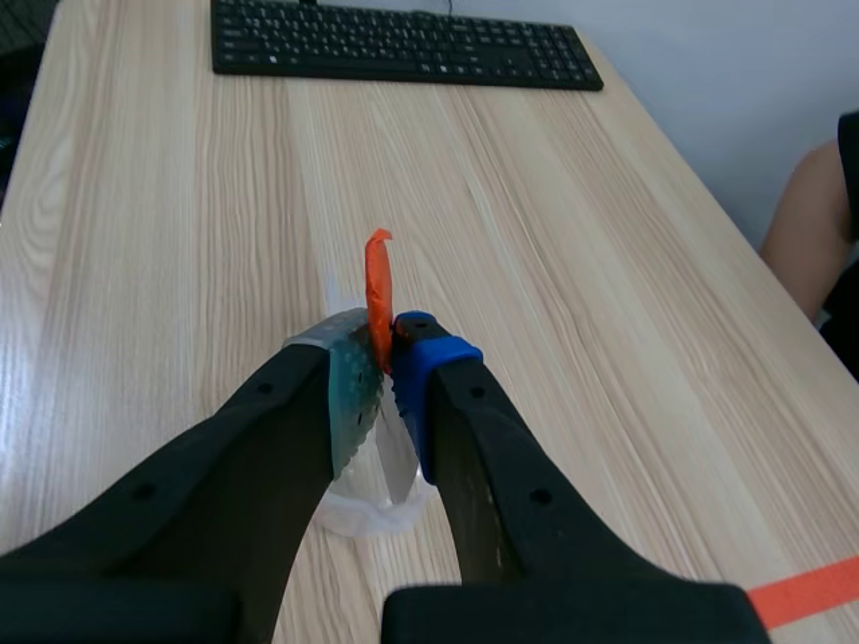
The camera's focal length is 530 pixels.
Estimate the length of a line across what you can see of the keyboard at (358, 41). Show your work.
Physical span ≈ 40.4 cm
Edge pixels: (212, 35), (586, 52)
Apparent span = sqrt((586 - 212)^2 + (52 - 35)^2) = 374 px
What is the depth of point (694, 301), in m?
0.423
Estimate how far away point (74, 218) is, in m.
0.360
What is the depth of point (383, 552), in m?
0.273
